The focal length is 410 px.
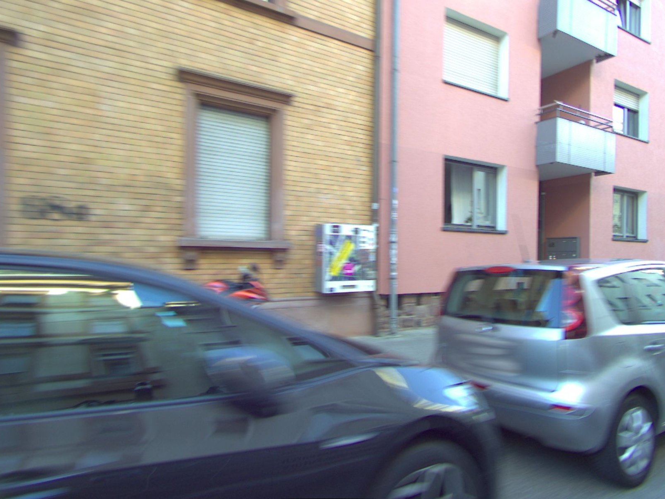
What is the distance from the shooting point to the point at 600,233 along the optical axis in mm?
10690

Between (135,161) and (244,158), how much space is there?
5.01 ft

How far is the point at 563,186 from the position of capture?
10.9 m

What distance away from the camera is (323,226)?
6235 millimetres

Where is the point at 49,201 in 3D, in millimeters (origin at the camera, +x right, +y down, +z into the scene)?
(-3231, -522, 4640)

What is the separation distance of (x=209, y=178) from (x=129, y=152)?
42.3 inches

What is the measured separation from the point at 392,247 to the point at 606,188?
735 cm

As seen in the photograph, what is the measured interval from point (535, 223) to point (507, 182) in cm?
336

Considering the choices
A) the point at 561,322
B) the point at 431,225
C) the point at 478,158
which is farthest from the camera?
the point at 478,158

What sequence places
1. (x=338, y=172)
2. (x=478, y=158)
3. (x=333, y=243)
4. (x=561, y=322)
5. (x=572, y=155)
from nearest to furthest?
(x=561, y=322), (x=333, y=243), (x=338, y=172), (x=478, y=158), (x=572, y=155)

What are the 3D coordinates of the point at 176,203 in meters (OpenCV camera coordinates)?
(-2.07, -0.58, 5.38)

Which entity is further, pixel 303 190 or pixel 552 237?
pixel 552 237

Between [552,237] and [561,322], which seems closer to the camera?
[561,322]

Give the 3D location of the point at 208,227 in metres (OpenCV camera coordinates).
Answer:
(-1.76, -0.30, 5.76)

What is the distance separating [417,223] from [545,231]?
5.72 metres

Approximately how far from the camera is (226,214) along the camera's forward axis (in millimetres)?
5920

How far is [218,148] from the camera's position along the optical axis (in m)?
5.85

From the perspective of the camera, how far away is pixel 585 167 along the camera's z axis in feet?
33.4

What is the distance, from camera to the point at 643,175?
11.8m

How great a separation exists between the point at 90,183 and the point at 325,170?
3278mm

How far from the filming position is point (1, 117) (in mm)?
4445

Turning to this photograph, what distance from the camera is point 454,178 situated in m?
9.07

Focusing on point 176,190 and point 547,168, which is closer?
point 176,190
